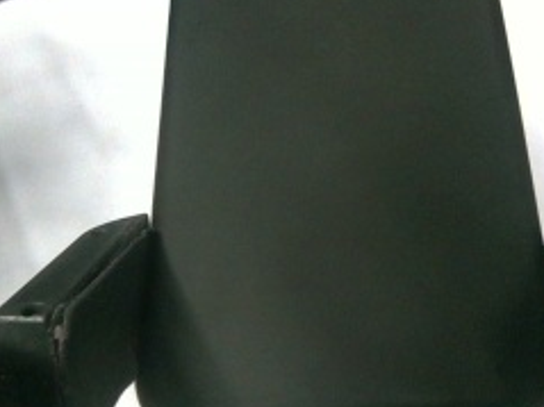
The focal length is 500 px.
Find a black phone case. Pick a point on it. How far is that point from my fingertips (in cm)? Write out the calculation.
Where the fingertips would meet: at (334, 248), depth: about 11.2 cm
Black phone case: at (347, 317), depth: about 8.4 cm
Ahead = object depth - fingertip depth = 8.4 - 11.2 = -2.8 cm
Right of the fingertips: about 0.0 cm
Down from the fingertips: about 1.0 cm
Straight-line distance = sqrt(ahead^2 + right^2 + down^2) = sqrt((-2.8)^2 + 0.0^2 + 1.0^2) = 3.0 cm
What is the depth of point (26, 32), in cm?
33.5
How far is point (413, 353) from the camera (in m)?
0.082
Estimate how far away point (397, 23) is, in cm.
9.8
